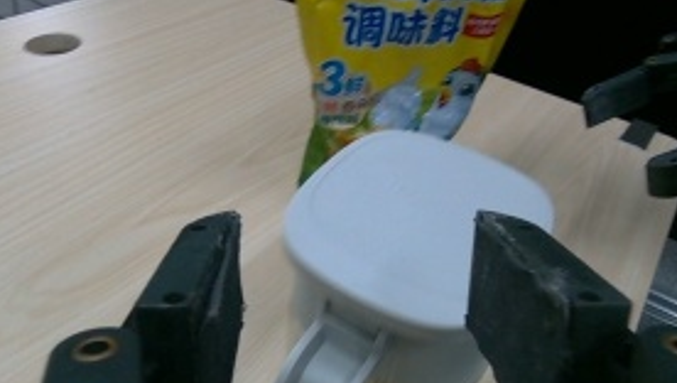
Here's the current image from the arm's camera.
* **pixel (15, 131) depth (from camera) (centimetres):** 37.6
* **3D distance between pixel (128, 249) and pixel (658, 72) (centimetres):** 33.2
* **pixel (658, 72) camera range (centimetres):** 33.2
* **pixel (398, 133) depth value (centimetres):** 20.5
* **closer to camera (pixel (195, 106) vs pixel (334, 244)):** pixel (334, 244)
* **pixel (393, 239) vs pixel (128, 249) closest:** pixel (393, 239)
